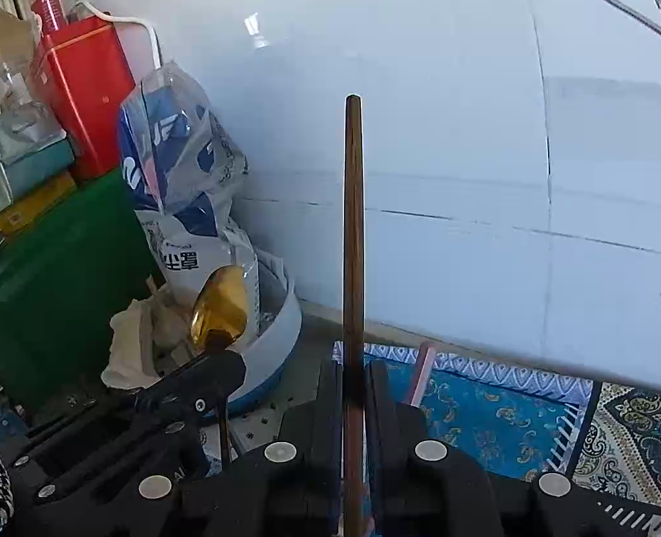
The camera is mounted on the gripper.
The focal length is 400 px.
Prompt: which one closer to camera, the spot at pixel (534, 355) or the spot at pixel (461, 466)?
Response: From the camera's viewpoint, the closer of the spot at pixel (534, 355) and the spot at pixel (461, 466) is the spot at pixel (461, 466).

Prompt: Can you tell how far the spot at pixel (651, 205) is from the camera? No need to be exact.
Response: The camera sees the spot at pixel (651, 205) at a depth of 16cm.

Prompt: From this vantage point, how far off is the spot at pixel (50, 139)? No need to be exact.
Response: The spot at pixel (50, 139) has a depth from the camera of 35cm.

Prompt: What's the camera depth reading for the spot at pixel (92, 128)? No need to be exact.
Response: The z-distance from the camera to the spot at pixel (92, 128) is 37cm.

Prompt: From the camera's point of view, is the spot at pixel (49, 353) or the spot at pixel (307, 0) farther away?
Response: Measured from the camera, the farther of the spot at pixel (307, 0) and the spot at pixel (49, 353) is the spot at pixel (49, 353).

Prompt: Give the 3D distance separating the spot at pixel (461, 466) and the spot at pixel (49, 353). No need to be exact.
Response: The spot at pixel (461, 466) and the spot at pixel (49, 353) sit about 45cm from each other.

